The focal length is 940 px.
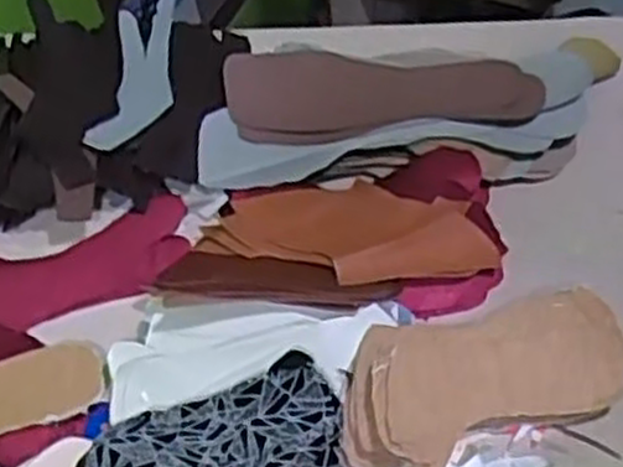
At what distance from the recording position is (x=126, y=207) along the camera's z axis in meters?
0.77

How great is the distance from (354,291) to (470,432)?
0.13 m

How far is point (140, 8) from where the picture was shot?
151.4 cm

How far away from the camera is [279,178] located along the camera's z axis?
2.478 feet

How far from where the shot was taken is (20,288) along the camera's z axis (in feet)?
2.42

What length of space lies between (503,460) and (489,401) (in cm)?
4.1

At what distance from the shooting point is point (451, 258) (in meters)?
0.68

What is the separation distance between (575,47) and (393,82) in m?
0.16

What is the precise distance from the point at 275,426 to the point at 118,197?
10.77 inches

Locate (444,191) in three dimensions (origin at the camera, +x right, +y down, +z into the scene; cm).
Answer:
(10.4, -3.2, 72.7)

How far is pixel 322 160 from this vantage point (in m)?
0.76

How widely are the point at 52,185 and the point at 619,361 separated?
437 mm

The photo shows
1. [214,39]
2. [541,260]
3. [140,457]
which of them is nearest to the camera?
[140,457]

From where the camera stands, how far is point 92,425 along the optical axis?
0.65 meters

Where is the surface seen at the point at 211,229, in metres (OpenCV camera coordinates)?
(-0.075, -0.002, 0.724)

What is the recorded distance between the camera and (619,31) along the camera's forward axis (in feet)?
2.62

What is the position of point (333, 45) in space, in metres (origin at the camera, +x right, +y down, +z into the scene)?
(0.021, -0.165, 0.851)

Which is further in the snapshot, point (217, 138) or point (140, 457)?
point (217, 138)

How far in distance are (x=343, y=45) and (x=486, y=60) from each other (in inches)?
5.56

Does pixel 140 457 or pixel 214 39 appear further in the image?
pixel 214 39

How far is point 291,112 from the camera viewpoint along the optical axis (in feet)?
2.51

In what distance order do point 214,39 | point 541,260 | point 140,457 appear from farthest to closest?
1. point 214,39
2. point 541,260
3. point 140,457

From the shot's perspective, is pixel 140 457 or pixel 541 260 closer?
pixel 140 457
